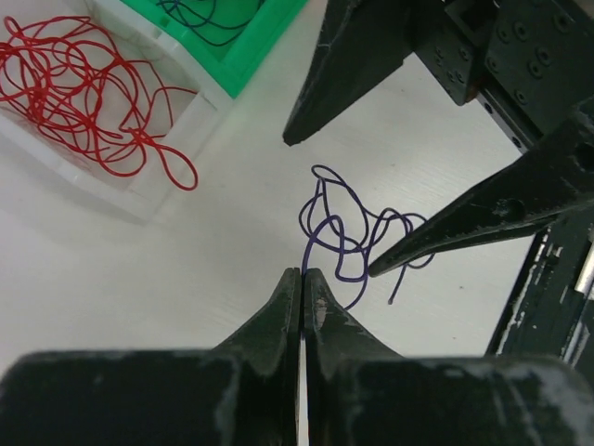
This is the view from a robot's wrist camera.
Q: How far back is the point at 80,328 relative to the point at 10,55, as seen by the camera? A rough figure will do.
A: Approx. 0.05 meters
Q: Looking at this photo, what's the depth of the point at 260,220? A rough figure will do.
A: Approx. 0.35 meters
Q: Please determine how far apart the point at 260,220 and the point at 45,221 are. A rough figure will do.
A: Approx. 0.18 meters
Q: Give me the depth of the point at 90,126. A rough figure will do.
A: Approx. 0.34 meters
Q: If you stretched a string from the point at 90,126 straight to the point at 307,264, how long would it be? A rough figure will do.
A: Approx. 0.22 meters
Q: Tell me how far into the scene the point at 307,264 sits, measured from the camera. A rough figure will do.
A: Approx. 0.35 meters
